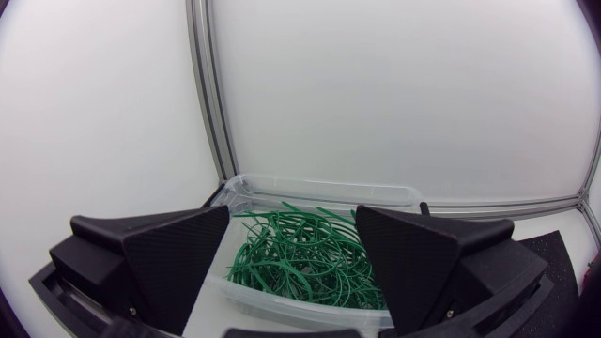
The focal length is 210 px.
In the real scene, pixel (210, 299) and pixel (252, 110) are separated by 390mm, point to point.
The distance from the camera to pixel (252, 110) comes out to 448mm.
The z-distance from the camera to pixel (225, 70) is 420mm.
In this photo, of pixel (263, 75) and pixel (378, 241), the one closer to the camera is pixel (378, 241).
Along the camera's viewing axis, pixel (195, 49) is 360mm out.
Measured from the camera, the closer of pixel (438, 195) and pixel (210, 299) is pixel (210, 299).
